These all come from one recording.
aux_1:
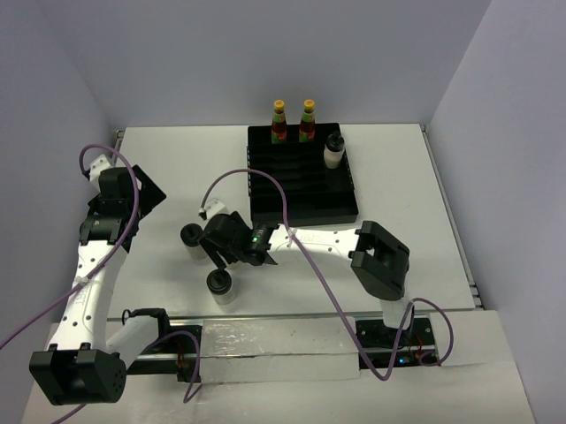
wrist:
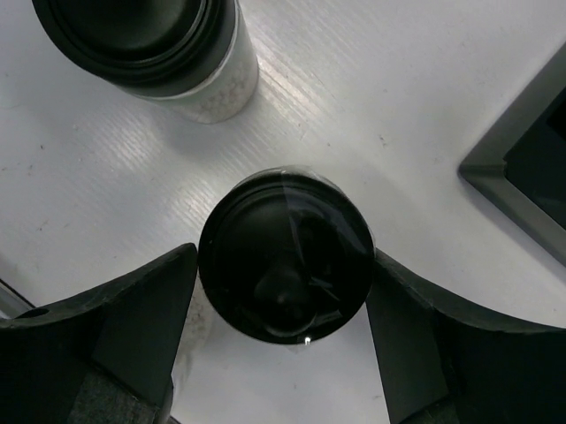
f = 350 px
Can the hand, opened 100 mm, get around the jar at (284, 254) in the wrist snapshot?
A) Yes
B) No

A)

